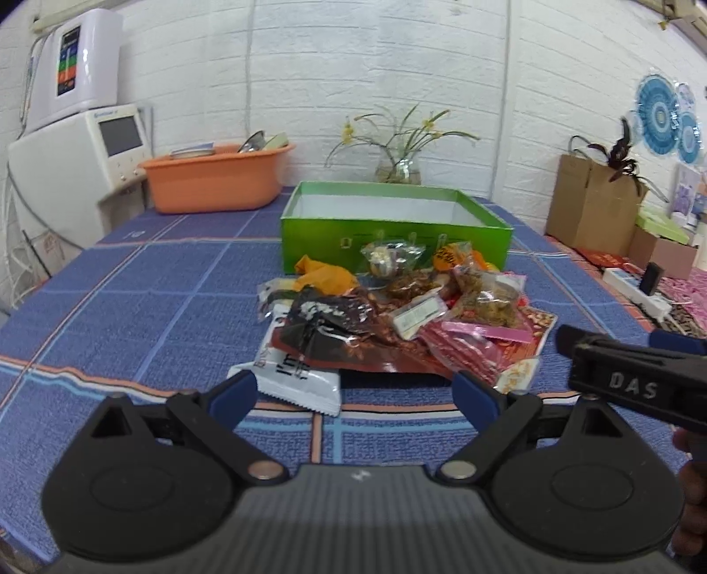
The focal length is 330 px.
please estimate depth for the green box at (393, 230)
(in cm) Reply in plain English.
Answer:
The depth is 36.2 centimeters.
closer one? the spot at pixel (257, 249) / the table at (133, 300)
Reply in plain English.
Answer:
Going with the table at (133, 300).
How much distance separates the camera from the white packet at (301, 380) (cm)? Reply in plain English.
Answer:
Somewhere near 21.4 centimeters.
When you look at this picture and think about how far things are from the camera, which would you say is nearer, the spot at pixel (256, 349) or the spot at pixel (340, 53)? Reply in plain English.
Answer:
The spot at pixel (256, 349) is closer.
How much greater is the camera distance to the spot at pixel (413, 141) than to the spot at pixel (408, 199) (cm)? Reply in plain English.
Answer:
About 18.9 centimeters.
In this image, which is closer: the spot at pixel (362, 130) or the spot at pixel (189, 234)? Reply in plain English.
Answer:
The spot at pixel (189, 234) is closest.
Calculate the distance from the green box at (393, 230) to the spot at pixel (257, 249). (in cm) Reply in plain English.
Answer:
That's roughly 19.8 centimeters.
